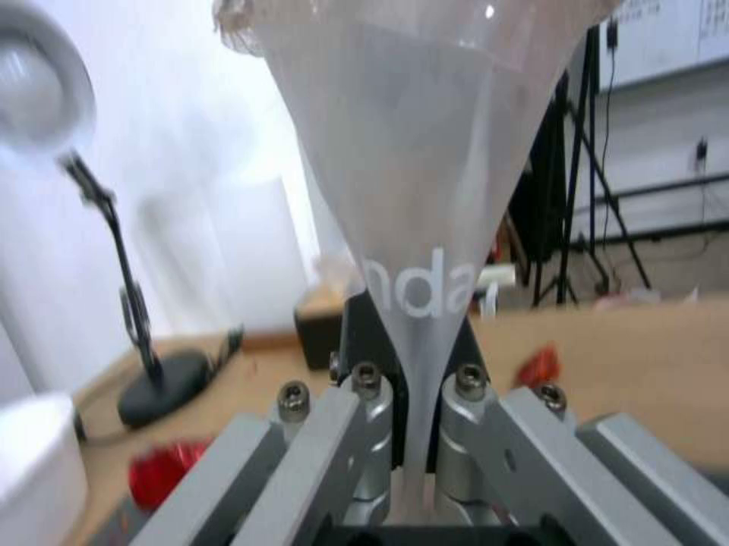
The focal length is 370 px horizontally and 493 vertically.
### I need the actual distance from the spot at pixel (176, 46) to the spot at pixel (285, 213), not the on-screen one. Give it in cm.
28.1 centimeters

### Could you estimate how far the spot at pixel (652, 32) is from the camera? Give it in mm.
1749 millimeters

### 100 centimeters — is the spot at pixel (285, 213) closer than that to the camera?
yes

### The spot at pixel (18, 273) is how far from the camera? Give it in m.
0.905 meters

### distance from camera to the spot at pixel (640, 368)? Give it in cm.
42.1 centimeters

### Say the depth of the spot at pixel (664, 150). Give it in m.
2.062 meters

